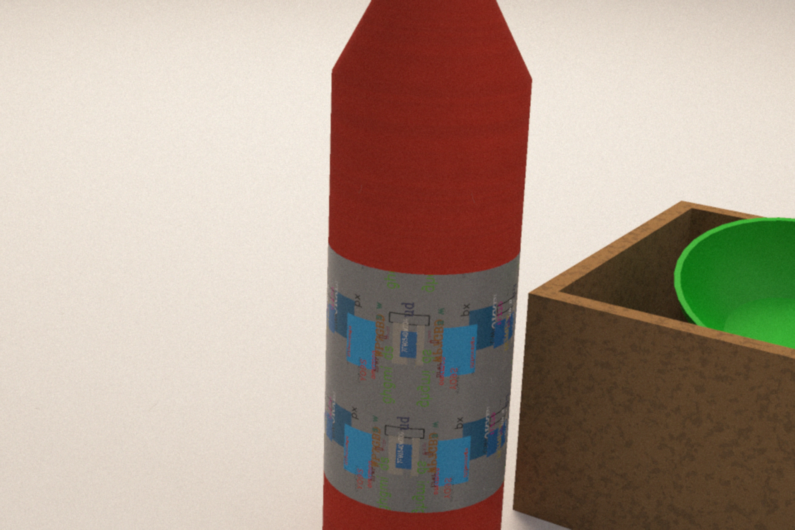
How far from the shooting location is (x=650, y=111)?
1.595 meters

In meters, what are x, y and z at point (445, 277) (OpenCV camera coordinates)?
(0.020, 0.005, 0.586)

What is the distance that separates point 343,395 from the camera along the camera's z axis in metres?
0.622

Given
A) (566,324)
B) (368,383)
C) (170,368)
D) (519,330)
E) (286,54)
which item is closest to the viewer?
(368,383)

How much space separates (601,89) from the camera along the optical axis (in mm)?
1704

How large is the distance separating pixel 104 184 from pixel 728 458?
75.1cm

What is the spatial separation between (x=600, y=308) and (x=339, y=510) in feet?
0.512

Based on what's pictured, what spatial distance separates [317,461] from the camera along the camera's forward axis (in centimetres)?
75.1

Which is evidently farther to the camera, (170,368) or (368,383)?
(170,368)

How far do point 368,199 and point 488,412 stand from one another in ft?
0.379

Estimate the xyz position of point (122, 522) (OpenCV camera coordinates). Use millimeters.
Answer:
(-137, 128, 683)

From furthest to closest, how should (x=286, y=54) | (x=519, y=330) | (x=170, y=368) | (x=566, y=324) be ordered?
(x=286, y=54)
(x=519, y=330)
(x=170, y=368)
(x=566, y=324)

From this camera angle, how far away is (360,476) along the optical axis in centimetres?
62.6

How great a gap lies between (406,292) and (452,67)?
0.098 m

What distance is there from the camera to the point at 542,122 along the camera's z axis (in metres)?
1.521

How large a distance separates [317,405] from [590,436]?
20.4cm

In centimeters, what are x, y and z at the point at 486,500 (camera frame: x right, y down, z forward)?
(4.1, 11.0, 63.9)

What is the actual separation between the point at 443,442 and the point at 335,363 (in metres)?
0.061

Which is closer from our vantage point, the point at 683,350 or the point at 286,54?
the point at 683,350

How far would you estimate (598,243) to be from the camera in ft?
3.695

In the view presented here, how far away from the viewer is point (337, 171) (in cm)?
59.5

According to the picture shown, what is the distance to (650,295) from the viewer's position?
0.786 meters

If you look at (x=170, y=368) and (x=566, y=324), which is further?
(x=170, y=368)
